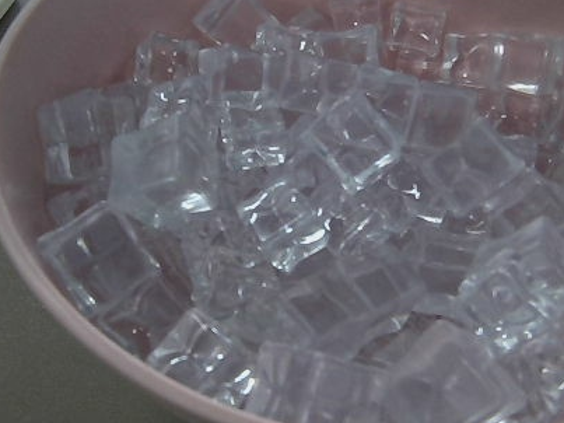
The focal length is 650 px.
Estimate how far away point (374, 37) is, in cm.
24.4
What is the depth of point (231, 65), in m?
0.22
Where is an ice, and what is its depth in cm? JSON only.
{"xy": [307, 401], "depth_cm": 14.2}
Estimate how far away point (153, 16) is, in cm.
22.9
